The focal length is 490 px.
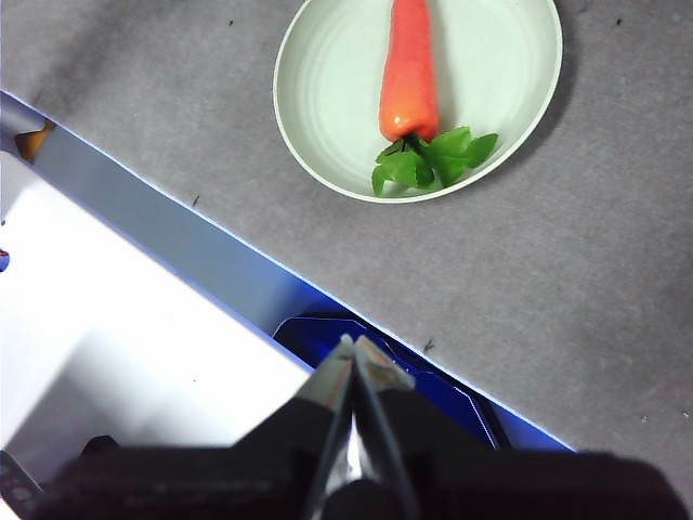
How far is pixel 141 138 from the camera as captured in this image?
0.419 metres

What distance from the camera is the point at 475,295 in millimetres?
316

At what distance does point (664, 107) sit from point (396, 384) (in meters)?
0.294

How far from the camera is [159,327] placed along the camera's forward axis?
399mm

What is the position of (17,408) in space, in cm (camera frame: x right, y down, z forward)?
(-29.9, 13.3, 43.3)

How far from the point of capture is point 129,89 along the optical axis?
1.424 feet

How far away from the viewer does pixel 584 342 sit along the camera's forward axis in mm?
292

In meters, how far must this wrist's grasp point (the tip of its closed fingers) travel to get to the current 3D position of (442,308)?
0.196

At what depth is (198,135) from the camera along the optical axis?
40.3cm

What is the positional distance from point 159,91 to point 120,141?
5.5cm

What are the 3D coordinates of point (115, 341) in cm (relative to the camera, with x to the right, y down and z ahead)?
(-20.1, 7.0, 41.2)

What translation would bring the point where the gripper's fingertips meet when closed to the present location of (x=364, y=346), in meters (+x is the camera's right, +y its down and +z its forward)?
(0.003, -0.003, -0.007)

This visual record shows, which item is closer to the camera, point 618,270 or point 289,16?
point 618,270

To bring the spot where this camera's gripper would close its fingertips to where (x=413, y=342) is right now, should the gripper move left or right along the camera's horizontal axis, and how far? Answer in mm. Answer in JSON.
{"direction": "right", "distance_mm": 38}

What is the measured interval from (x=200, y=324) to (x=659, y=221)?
0.324m

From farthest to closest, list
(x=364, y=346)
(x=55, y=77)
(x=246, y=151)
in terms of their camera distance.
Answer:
(x=55, y=77) → (x=246, y=151) → (x=364, y=346)

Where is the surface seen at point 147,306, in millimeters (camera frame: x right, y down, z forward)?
(-172, 39, 406)

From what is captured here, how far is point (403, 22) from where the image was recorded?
33.5 cm

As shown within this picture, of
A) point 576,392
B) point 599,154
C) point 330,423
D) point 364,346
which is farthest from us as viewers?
point 599,154

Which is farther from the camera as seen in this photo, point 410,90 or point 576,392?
point 410,90

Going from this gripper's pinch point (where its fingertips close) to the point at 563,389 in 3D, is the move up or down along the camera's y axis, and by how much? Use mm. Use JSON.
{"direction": "down", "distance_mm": 52}

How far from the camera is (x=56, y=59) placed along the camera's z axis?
0.468 m

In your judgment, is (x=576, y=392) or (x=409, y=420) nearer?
(x=409, y=420)

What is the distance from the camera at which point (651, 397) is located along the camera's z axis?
0.908 ft

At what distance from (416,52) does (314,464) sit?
304 mm

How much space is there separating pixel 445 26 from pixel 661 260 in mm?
215

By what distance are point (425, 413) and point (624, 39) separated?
326 millimetres
